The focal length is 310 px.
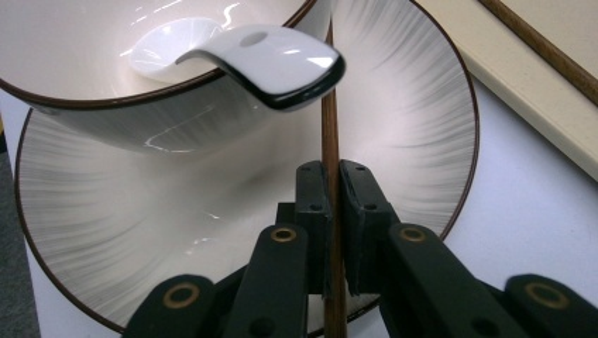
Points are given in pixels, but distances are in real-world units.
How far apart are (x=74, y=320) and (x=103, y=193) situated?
0.168 feet

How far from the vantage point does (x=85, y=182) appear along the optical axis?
0.433ft

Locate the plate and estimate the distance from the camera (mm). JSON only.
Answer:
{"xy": [374, 133], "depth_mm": 139}

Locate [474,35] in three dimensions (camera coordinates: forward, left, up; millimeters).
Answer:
(163, -94, 72)

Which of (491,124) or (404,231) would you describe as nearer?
(404,231)

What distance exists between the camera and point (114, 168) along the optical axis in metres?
0.141

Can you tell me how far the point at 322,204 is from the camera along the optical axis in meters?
0.078

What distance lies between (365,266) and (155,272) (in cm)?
8.6

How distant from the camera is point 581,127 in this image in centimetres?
13.7

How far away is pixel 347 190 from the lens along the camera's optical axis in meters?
0.086

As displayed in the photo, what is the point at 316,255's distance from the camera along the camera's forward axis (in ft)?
0.251

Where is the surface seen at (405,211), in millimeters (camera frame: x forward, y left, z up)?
(116, -40, -16)

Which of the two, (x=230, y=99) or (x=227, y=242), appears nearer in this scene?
(x=230, y=99)

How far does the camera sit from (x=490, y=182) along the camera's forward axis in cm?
13.2

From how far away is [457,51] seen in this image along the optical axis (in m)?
0.125

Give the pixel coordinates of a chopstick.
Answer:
[329, 151]

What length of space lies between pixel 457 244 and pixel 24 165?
0.568ft

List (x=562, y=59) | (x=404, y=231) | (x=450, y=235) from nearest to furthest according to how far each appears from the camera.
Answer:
(x=404, y=231) → (x=450, y=235) → (x=562, y=59)

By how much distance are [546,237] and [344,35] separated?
5.06 inches
